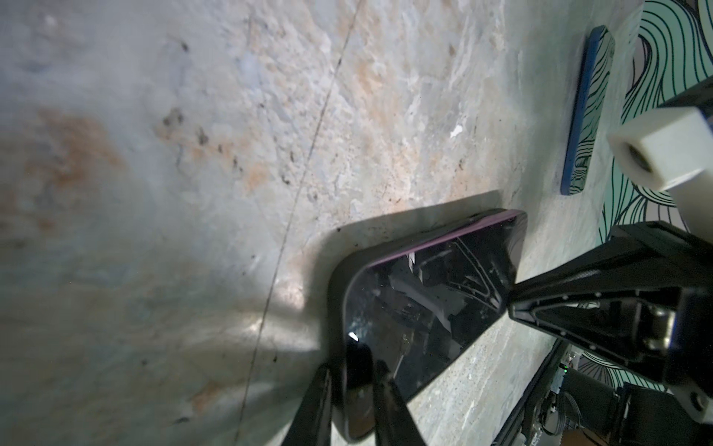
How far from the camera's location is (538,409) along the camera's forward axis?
0.329 m

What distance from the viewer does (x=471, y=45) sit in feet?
0.398

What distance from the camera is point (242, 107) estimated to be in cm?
6.4

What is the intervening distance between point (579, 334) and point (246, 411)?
196mm

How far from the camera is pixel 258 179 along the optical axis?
0.069 metres

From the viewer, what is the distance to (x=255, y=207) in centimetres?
7.0

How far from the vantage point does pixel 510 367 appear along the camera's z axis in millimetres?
258

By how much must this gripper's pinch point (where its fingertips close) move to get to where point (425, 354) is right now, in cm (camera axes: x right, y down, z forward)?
(3.5, 0.3, 2.1)

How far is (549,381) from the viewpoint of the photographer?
344 mm

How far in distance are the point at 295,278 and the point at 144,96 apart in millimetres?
56

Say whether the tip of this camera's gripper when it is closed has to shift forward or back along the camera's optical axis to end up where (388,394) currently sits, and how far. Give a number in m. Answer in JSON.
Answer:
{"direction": "back", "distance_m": 0.019}

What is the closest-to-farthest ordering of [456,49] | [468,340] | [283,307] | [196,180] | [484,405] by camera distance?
1. [196,180]
2. [283,307]
3. [456,49]
4. [468,340]
5. [484,405]

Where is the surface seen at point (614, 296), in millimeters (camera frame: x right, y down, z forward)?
(147, 35, 139)

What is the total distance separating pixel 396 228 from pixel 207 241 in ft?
0.237

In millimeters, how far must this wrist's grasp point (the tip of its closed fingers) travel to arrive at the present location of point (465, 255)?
76

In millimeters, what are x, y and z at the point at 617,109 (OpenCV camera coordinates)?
(420, -177, 393)

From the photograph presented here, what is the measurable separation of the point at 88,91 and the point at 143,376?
0.059 metres

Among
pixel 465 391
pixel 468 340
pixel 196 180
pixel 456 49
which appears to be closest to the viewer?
pixel 196 180

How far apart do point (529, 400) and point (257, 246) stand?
0.407 m

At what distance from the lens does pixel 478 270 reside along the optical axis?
13.7 centimetres

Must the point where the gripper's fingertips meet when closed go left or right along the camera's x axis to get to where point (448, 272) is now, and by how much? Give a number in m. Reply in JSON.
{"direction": "right", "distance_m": 0.046}

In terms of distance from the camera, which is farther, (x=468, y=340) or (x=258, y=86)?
(x=468, y=340)

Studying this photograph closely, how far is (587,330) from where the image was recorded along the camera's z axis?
0.162m

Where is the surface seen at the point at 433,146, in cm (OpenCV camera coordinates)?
(3.8, -3.6, 11.6)

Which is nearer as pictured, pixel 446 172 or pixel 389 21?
pixel 389 21

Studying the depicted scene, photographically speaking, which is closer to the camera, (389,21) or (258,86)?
(258,86)

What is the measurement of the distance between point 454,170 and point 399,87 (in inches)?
2.11
